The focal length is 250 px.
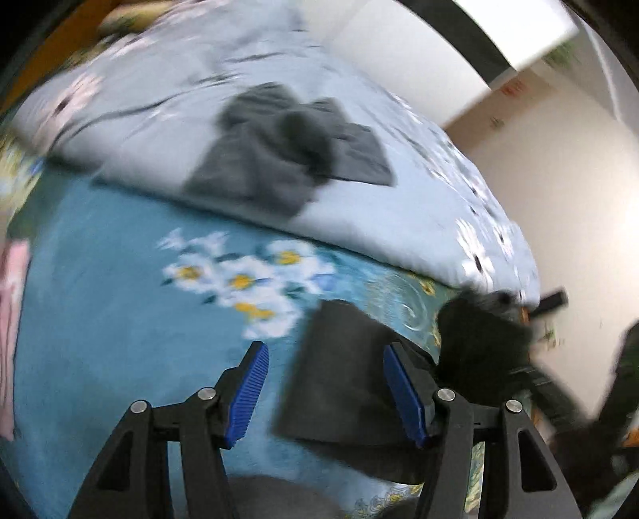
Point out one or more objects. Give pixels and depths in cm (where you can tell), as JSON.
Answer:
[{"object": "dark grey fleece trousers", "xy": [343, 383], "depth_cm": 26.5}, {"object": "white wall", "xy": [559, 179]}, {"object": "crumpled grey garment", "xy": [288, 159], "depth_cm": 29.0}]

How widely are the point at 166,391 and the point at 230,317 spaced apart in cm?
11.6

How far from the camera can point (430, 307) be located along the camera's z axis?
0.477 meters

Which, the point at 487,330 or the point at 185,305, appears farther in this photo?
the point at 185,305

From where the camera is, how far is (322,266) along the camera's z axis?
14.54 inches

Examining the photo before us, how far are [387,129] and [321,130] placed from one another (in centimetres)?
51.6

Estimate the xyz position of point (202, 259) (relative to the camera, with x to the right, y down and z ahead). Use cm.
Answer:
(-14.7, -1.8, 27.4)

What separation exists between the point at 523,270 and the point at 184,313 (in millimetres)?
1122

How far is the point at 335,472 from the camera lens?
9.40 inches

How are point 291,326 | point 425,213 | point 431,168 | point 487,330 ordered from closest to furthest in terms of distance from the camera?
point 487,330, point 291,326, point 425,213, point 431,168

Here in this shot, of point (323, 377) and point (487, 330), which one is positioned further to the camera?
point (323, 377)

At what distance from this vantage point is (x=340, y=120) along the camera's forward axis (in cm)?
44.1

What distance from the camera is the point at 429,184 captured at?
626 mm

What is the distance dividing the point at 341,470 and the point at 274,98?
586 mm

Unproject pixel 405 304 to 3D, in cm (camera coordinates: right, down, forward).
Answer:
(15.6, 5.5, 44.2)

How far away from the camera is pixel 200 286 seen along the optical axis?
0.262 m

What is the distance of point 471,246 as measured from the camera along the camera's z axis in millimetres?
609

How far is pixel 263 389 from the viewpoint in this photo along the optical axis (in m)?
0.253
